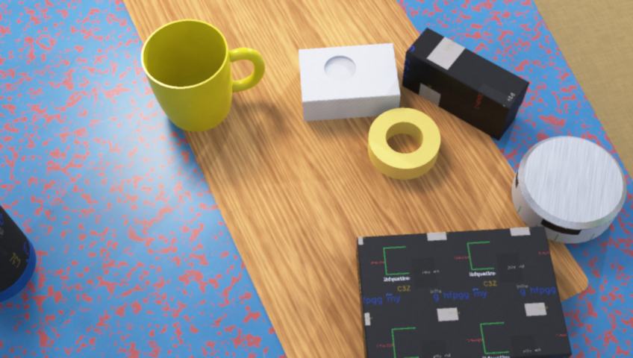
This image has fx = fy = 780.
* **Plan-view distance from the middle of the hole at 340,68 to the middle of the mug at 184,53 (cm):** 12.9
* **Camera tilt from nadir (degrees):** 29
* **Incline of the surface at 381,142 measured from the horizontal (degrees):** 0
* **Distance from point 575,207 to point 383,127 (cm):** 16.9
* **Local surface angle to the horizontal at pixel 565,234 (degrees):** 90
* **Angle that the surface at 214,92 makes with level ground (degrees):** 89
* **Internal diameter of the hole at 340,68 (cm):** 2.8
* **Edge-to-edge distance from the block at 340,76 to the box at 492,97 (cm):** 0.7
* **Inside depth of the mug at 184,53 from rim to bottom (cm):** 6.8
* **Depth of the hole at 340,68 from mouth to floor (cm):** 0.4
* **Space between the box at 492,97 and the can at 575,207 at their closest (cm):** 3.1
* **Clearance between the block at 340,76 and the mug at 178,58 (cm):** 3.1
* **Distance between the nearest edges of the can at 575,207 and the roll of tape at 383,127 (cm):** 6.6
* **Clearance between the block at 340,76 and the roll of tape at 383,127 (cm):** 0.6
